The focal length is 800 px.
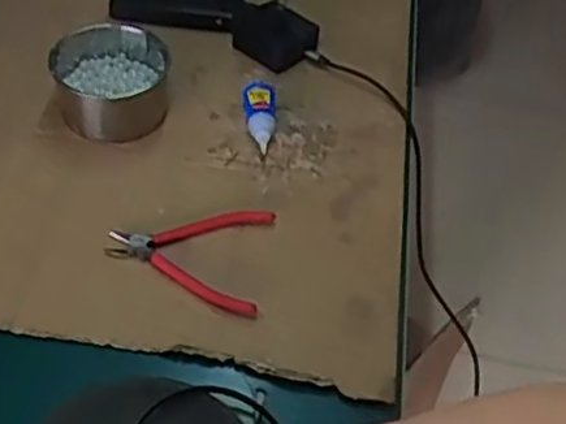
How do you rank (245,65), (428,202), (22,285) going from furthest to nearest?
1. (428,202)
2. (245,65)
3. (22,285)

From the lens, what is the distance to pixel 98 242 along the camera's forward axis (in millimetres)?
771

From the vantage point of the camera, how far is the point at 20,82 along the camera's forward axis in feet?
3.15

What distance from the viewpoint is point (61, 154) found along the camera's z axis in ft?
2.79

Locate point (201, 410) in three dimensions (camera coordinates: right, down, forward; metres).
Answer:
(-0.066, 0.160, 0.648)

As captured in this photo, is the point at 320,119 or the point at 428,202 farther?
the point at 428,202

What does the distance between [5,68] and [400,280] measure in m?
0.55

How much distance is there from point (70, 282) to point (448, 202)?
171.9 cm

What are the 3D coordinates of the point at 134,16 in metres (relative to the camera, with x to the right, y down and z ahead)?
(-0.197, -0.260, 1.067)

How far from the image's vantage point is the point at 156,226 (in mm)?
800

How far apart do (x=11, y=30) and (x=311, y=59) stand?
382 mm

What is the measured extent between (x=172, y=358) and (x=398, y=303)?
0.21 metres

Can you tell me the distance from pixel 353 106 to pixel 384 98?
1.61 inches

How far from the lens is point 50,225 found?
0.77 metres

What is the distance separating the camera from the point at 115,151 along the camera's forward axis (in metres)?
0.87

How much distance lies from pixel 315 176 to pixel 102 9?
0.40 metres

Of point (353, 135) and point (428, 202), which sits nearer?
point (353, 135)

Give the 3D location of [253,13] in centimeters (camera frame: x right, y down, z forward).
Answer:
(-3.9, -26.1, 105.9)

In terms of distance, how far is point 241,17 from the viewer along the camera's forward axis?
3.471 ft

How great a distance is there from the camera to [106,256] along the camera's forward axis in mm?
764

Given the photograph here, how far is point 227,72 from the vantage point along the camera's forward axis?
3.298 feet

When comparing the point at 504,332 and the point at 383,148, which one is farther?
the point at 504,332

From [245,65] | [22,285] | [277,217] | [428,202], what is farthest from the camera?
[428,202]
